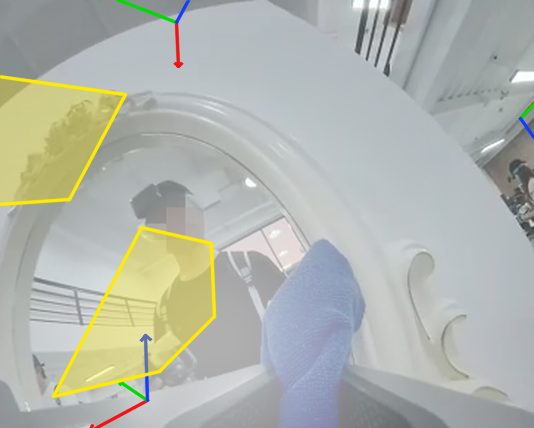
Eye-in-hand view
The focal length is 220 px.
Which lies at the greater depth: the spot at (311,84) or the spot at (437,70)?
The spot at (437,70).

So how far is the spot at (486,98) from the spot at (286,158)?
423.5 cm.

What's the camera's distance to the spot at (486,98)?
228.1 cm.

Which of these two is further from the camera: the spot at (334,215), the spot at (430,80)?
The spot at (430,80).

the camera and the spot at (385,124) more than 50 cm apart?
No.

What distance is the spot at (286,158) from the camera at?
21.7 cm.

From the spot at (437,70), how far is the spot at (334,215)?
243.6 cm.

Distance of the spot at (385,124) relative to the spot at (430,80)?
232.3 cm.

